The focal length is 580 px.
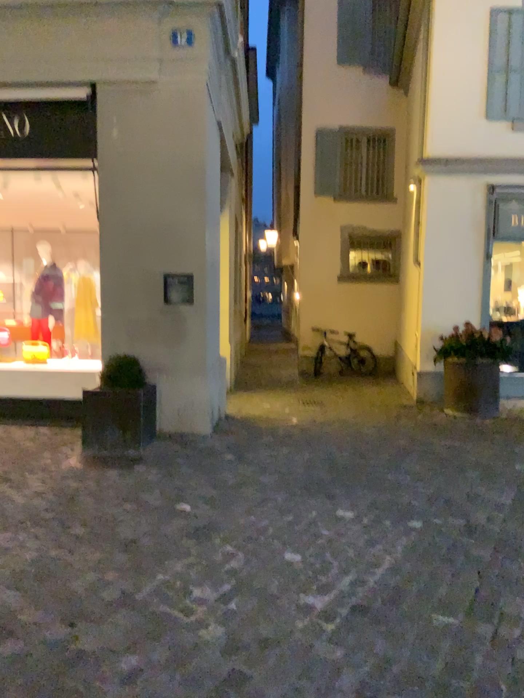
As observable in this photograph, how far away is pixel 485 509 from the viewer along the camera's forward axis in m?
3.59

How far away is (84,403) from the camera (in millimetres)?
4984

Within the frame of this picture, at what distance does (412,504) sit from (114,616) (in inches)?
81.8

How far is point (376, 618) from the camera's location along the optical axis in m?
2.26

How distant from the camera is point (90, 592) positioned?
8.08 feet

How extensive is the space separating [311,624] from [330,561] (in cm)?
57

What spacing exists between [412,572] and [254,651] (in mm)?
963

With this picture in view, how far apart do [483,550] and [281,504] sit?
1.19 meters

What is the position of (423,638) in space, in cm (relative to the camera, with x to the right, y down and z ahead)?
(60, 110, 215)

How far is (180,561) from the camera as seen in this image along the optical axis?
2.74 m

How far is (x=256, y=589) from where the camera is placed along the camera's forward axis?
8.12ft

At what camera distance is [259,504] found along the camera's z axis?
141 inches

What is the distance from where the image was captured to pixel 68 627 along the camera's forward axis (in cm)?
220

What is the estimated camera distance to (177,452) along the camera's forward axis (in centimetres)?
477

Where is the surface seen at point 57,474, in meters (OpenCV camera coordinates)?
(-1.43, 0.94, 4.08)

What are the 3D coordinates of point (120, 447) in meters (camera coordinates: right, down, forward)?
(-1.16, 0.87, 4.77)
